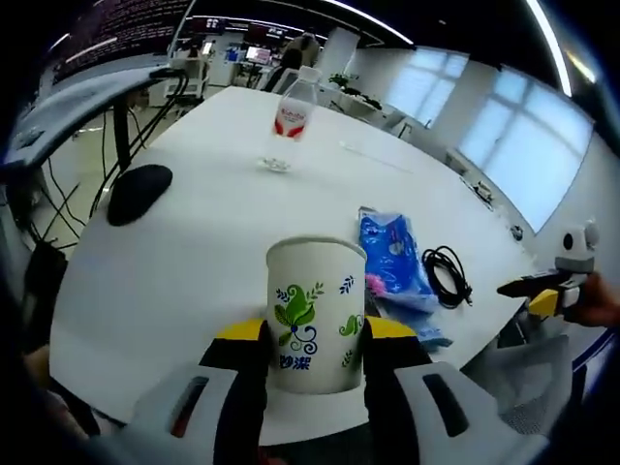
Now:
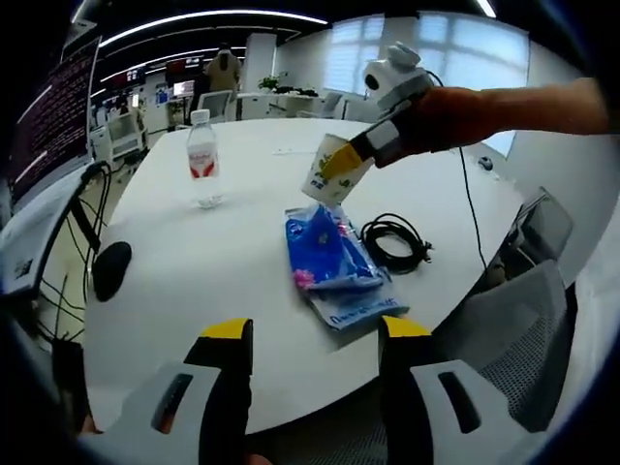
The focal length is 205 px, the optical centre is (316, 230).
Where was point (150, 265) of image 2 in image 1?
[187, 205]
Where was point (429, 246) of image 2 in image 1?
[471, 291]
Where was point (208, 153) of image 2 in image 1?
[303, 114]
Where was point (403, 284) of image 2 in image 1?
[447, 318]
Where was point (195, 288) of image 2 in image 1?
[243, 252]
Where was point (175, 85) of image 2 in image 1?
[250, 49]
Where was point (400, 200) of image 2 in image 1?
[451, 238]
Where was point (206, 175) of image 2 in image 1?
[290, 136]
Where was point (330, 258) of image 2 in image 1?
[401, 271]
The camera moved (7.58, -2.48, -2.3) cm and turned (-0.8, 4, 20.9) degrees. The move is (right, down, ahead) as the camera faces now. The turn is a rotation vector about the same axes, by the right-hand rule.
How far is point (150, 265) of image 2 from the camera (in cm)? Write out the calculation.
In image 1: (187, 205)
Lens distortion: too large to triangulate
Estimated depth ≈ 21.9 cm
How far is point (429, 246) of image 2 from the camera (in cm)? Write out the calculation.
In image 1: (471, 291)
Lens distortion: too large to triangulate
Estimated depth ≈ 31.3 cm
